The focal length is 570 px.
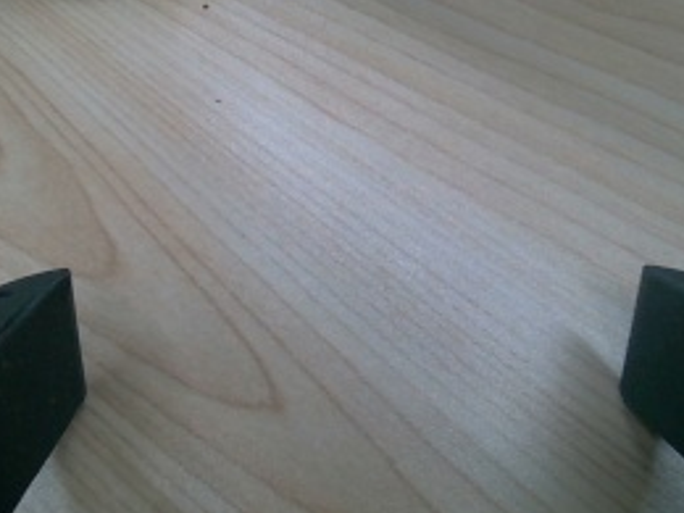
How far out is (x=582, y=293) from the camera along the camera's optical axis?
10.5 centimetres

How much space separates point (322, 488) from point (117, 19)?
0.111 m

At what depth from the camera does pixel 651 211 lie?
0.113 m

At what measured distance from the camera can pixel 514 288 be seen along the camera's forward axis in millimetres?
105

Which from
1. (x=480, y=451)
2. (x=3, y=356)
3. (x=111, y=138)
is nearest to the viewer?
(x=3, y=356)

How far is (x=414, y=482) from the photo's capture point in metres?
0.090

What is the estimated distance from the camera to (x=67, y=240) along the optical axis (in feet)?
0.342

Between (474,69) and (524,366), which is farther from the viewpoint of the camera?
(474,69)

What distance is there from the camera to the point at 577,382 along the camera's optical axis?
0.323 ft

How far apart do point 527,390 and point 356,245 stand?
0.038 meters

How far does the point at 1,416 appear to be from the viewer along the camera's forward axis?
6.3cm

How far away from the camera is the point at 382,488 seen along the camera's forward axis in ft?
0.293

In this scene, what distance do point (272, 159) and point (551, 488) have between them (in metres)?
0.075

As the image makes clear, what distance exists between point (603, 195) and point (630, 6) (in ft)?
0.183

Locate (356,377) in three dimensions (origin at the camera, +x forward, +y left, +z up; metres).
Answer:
(0.096, -0.002, -0.020)

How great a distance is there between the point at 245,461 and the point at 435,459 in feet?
0.097

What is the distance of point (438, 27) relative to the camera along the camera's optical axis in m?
0.132

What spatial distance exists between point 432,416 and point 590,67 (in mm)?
86

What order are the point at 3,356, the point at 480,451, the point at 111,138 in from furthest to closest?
1. the point at 111,138
2. the point at 480,451
3. the point at 3,356

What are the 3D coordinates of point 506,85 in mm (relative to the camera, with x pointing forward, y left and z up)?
(126, -35, 37)

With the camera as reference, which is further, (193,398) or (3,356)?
(193,398)

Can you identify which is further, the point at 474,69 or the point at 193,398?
the point at 474,69

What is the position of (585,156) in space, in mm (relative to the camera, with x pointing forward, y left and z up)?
(118, -48, 20)
